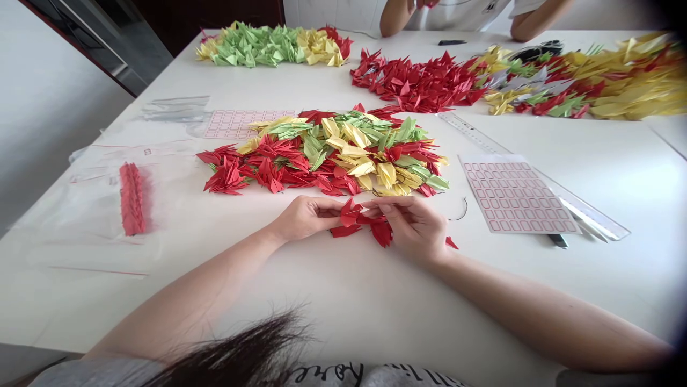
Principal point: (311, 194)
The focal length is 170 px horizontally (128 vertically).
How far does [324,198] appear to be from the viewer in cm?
24.7

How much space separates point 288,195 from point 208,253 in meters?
0.17

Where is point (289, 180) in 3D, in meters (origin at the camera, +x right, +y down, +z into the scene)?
(-0.040, -0.034, 0.309)

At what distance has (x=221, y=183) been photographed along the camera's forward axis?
0.960 ft

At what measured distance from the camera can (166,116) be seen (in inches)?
16.09

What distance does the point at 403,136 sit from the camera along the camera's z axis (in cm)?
30.5

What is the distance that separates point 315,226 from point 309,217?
1.7cm

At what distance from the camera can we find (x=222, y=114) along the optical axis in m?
0.41

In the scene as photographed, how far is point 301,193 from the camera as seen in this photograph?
1.030 feet

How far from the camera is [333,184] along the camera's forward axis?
301 millimetres

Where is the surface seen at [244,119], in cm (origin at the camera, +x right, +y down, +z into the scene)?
(-15.9, -23.5, 40.0)

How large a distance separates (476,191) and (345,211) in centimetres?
26.0

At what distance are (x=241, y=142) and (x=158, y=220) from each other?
250 millimetres

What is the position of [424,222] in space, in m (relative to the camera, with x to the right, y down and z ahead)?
(0.130, 0.043, 0.194)

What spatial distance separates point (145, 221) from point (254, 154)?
246mm

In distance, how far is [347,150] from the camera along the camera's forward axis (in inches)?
11.46

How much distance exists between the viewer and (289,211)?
23.7cm

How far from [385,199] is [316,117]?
27.7 cm
